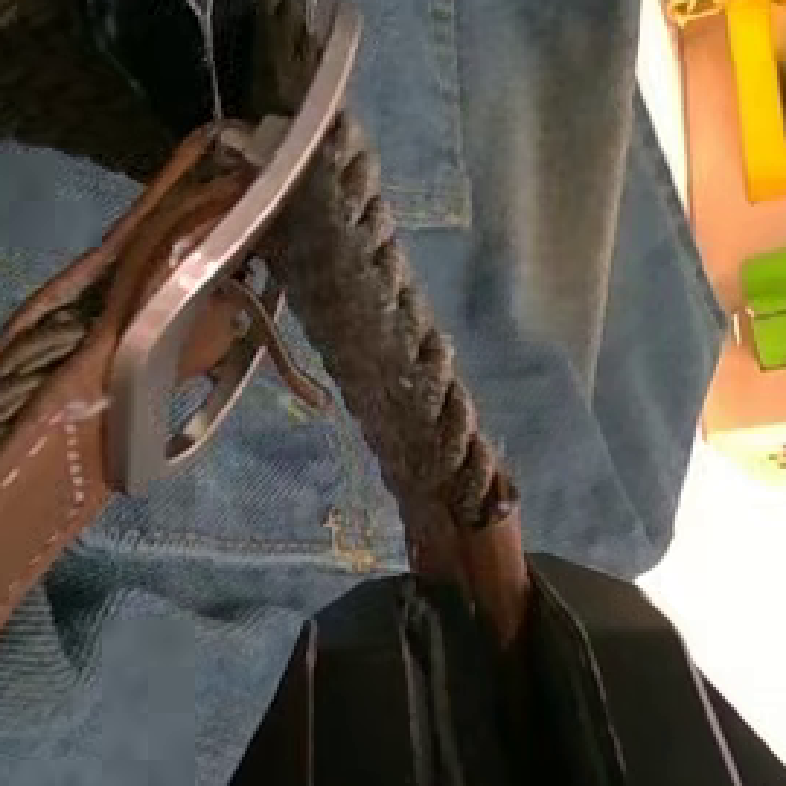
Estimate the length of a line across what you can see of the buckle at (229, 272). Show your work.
Physical span ≈ 4.6 cm
Edges: (129, 493), (351, 8)
Span in pixels = √((351 - 129)² + (493 - 8)²) = 533 px
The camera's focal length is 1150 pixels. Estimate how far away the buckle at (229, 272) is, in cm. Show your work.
Distance from the camera = focal length × physical span / span in pixels = 1150 × 4.6 / 533 = 9.9 cm
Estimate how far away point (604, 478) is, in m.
0.334
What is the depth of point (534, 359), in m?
0.324
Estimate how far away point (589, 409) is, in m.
0.338
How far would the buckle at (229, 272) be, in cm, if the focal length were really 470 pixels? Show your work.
Distance from the camera = focal length × physical span / span in pixels = 470 × 4.6 / 533 = 4.1 cm
